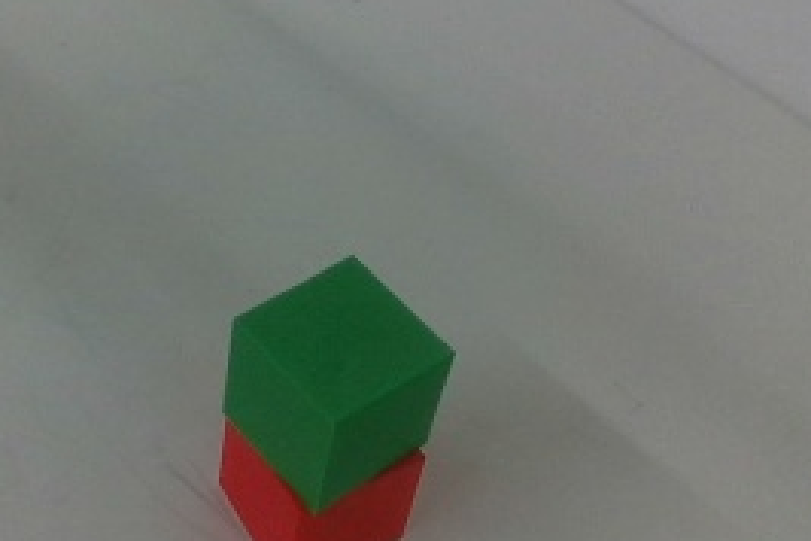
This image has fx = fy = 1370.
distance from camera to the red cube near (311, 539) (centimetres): 46
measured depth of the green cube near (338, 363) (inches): 16
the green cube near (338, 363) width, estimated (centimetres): 7
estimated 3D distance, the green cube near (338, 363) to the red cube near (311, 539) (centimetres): 7
